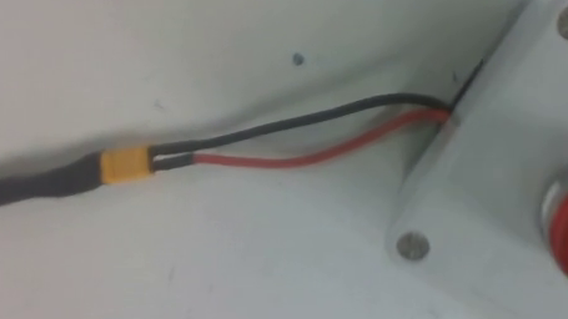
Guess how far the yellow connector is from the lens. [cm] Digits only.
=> 24.1
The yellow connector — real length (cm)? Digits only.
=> 1.6
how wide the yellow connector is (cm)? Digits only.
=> 1.1
